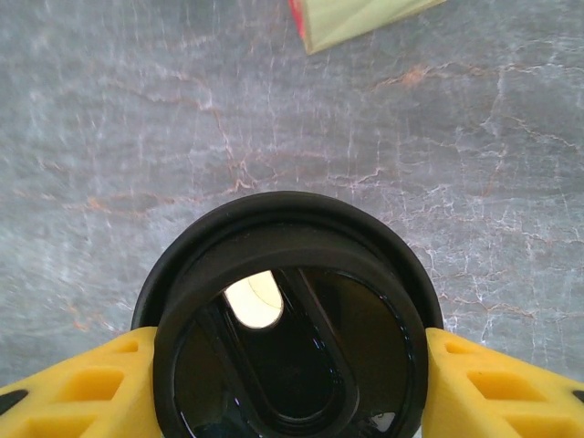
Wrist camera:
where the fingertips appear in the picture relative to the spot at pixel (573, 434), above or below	Above
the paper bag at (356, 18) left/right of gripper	Right
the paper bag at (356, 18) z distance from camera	0.24 m
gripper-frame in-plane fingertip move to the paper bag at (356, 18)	Right: 0.04 m, up: 0.09 m
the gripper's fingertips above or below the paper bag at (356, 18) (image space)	Below
